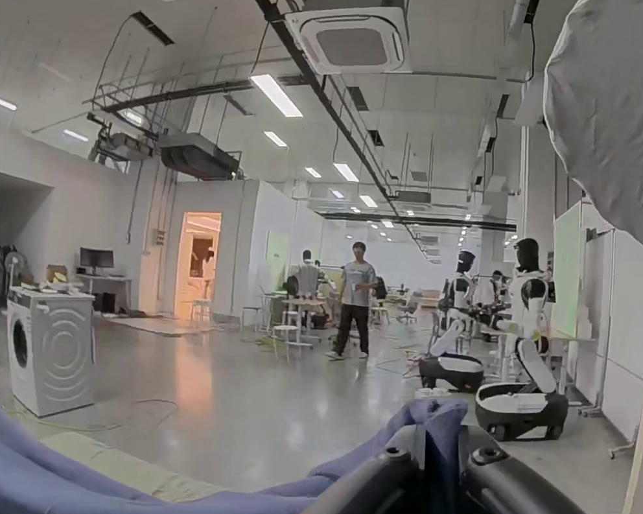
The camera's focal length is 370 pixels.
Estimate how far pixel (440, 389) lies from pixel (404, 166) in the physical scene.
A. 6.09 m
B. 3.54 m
A. 6.09 m

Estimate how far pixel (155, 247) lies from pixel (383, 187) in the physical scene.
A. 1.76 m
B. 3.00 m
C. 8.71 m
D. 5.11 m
D. 5.11 m

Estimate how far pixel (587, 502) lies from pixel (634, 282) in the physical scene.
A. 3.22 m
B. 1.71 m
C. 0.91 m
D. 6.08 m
B. 1.71 m

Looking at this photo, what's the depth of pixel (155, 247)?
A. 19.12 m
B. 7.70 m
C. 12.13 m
B. 7.70 m

